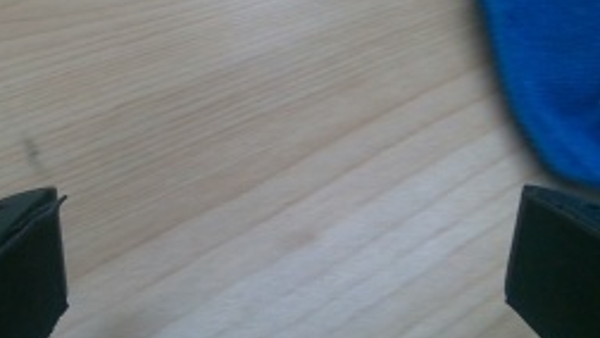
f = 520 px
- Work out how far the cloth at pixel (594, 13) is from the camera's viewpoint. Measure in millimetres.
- approx. 171 mm
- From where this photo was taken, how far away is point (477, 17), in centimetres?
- approx. 19.1 cm
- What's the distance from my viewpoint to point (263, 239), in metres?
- approx. 0.136 m
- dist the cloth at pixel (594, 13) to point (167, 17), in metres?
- approx. 0.135 m
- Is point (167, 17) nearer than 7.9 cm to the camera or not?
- no
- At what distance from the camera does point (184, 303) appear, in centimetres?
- approx. 12.4 cm
